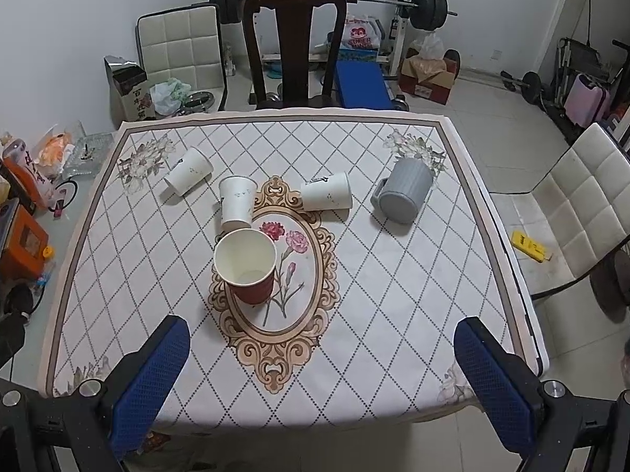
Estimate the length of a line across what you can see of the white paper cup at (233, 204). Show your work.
Real span ≈ 5.9 cm
Edges: (220, 205), (254, 203)
Apparent span = √((254 − 220)² + (205 − 203)²) = 34 px
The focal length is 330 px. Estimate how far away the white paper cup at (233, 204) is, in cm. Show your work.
Depth = focal length × real span ÷ apparent span = 330 × 5.9 ÷ 34 = 57.3 cm
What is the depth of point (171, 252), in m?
0.548
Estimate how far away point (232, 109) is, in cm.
195.2
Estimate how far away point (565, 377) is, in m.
1.053
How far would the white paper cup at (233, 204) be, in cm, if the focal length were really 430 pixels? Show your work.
Depth = focal length × real span ÷ apparent span = 430 × 5.9 ÷ 34 = 74.6 cm
